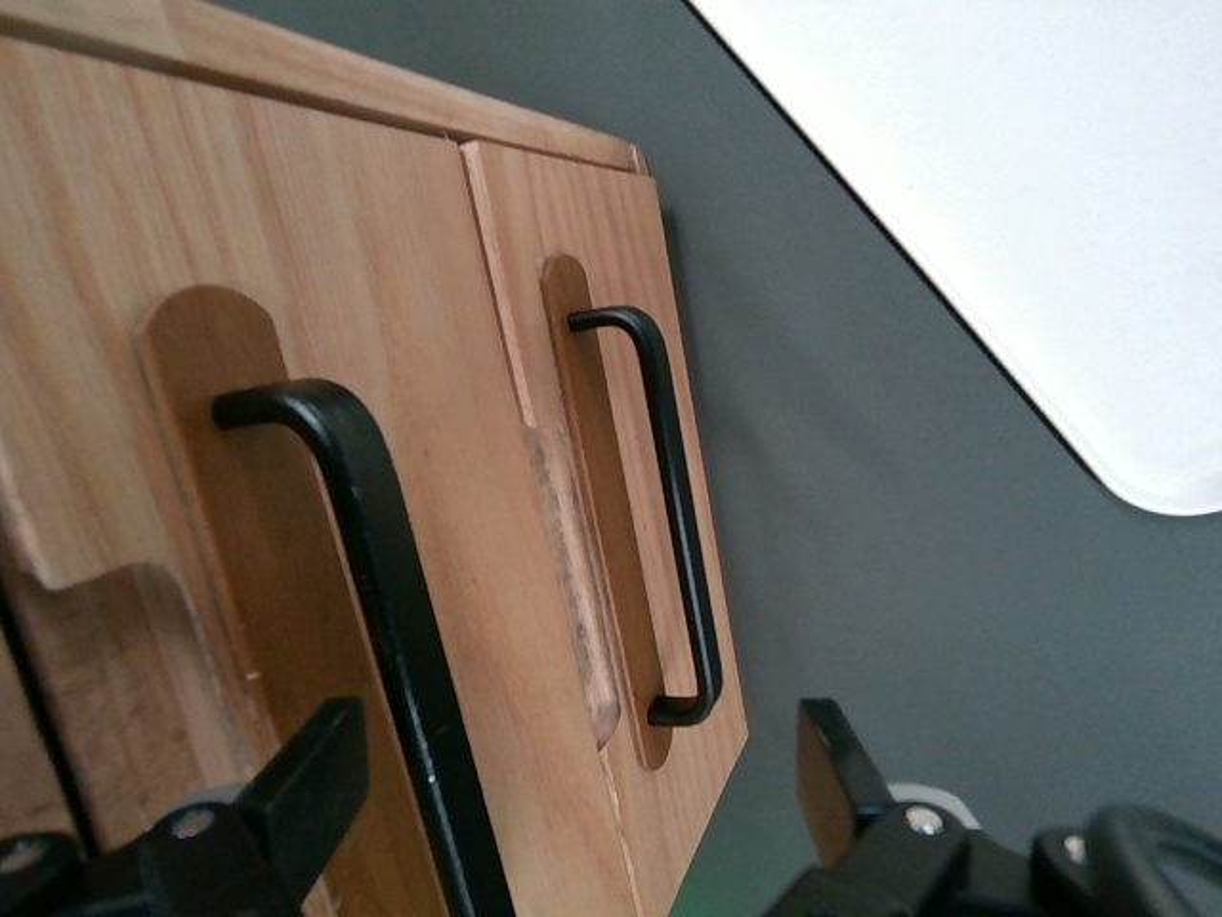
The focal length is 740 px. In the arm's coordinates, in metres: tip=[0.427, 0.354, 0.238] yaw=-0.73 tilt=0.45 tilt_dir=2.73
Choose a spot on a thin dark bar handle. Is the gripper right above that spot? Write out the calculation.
Thin dark bar handle: at (669, 711)
Spot straight below the gripper: (811, 439)
Error right in the image ≈ -0.028 m
Error up in the image ≈ -0.087 m
Image right, in the arm's axes = (cos(yaw), sin(yaw)) = (cos(-0.73), sin(-0.73)) = (0.745, -0.667)
Image up, in the arm's axes = (-sin(yaw), cos(yaw)) = (0.667, 0.745)
Move = error right × image right + error up × image up = -0.028 × (0.745, -0.667) + (-0.087) × (0.667, 0.745) = (-0.079, -0.046) m
Goal = tip + move = (0.427, 0.354) + (-0.079, -0.046) = (0.348, 0.308) m
Length of the move = √((-0.079)² + (-0.046)²) = 0.091 m
Lined up (within 0.02 m)? 0.091 ≥ 0.02, so no
